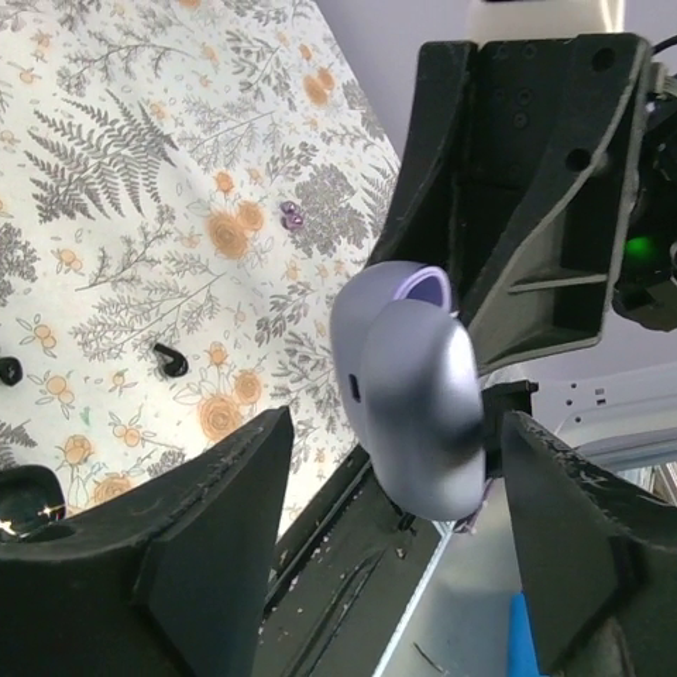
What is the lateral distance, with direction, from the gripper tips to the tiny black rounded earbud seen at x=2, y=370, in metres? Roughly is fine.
From here, 0.24 metres left.
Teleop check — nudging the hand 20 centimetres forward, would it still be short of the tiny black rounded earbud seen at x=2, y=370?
no
